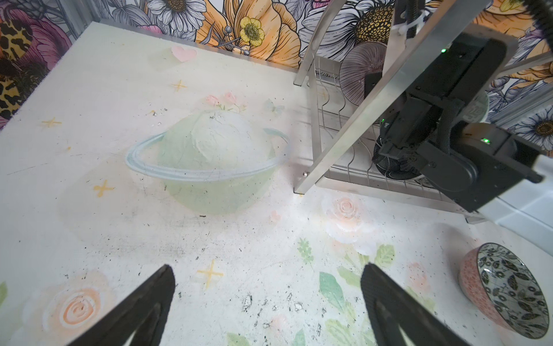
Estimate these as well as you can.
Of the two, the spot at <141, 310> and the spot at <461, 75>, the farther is the spot at <461, 75>.
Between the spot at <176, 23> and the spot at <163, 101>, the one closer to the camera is the spot at <163, 101>.
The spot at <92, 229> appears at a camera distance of 0.248m.
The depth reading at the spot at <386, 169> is 0.362m.
